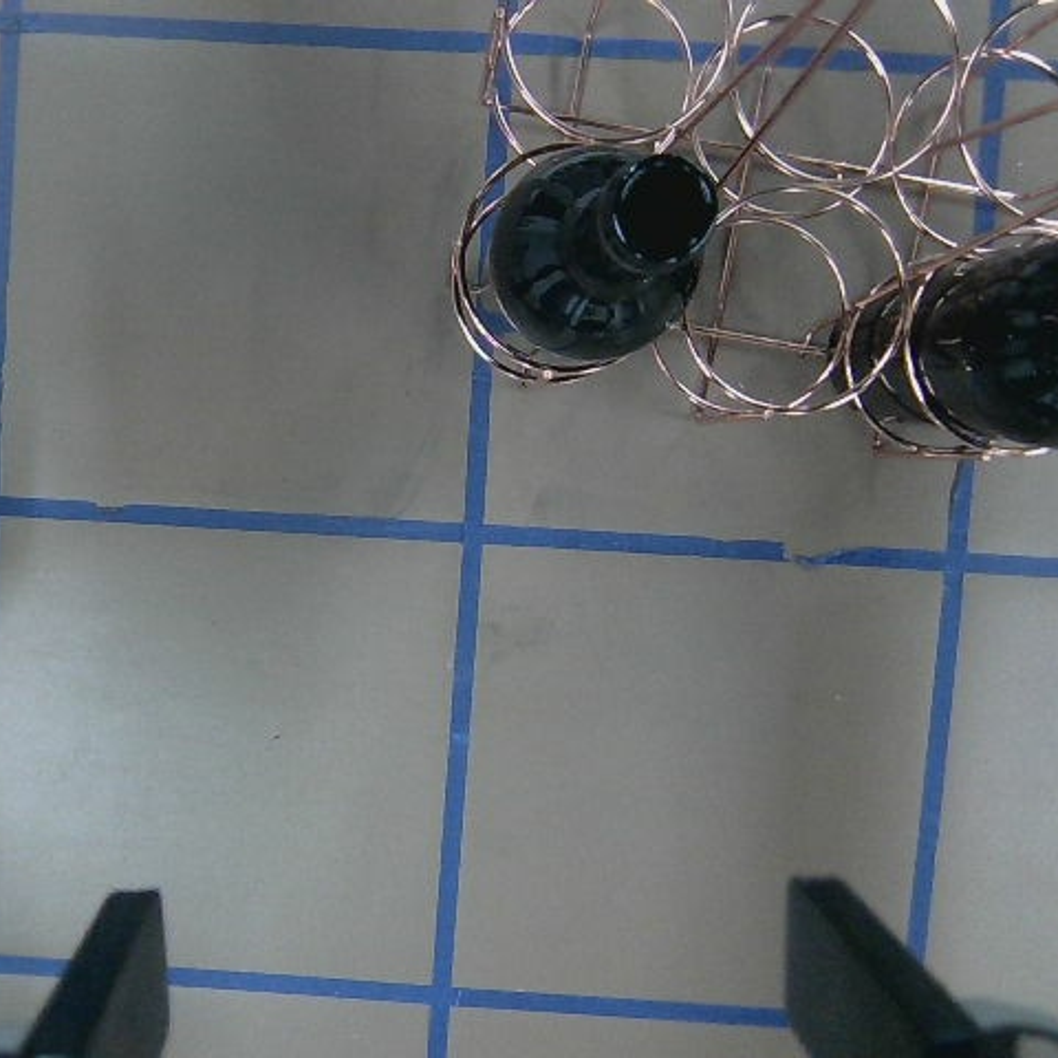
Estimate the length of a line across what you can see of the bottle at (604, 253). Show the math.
True size ~ 6.8 cm
Edges: (495, 222), (694, 280)
Apparent size = sqrt((694 - 495)**2 + (280 - 222)**2) = 207 px
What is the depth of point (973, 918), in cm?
51.6
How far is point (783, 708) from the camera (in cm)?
51.3
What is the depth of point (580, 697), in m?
0.52
